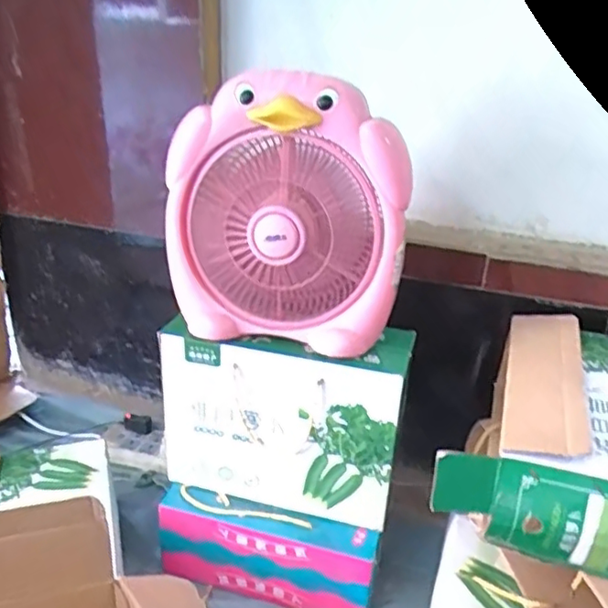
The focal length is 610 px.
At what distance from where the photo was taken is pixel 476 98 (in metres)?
1.049

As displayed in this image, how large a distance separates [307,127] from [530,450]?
0.468 metres

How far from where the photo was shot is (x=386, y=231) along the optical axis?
2.604 ft

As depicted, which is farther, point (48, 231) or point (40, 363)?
point (40, 363)

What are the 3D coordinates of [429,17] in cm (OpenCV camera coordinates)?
(20.6, -46.8, 100.2)

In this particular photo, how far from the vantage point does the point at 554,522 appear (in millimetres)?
662

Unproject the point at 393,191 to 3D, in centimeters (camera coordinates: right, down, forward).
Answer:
(11.4, -14.4, 78.5)

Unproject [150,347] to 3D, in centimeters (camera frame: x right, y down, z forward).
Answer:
(-32.9, 9.3, 131.6)

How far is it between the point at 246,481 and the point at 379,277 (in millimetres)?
388

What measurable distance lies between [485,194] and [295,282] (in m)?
0.444

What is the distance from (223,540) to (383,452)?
0.289 meters

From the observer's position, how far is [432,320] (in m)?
1.190

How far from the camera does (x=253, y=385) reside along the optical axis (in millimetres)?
899

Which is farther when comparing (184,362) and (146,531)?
(146,531)

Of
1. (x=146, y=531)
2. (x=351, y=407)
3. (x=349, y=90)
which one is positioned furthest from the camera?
(x=146, y=531)

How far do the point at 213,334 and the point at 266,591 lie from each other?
0.415 m

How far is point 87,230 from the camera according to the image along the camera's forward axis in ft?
4.160

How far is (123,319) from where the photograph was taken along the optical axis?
141.4 cm

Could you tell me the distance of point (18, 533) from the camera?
1.614 ft

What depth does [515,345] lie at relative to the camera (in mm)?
884

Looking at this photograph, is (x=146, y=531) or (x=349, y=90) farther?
(x=146, y=531)

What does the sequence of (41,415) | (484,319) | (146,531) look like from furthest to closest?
1. (41,415)
2. (484,319)
3. (146,531)

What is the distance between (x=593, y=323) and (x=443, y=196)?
333 mm
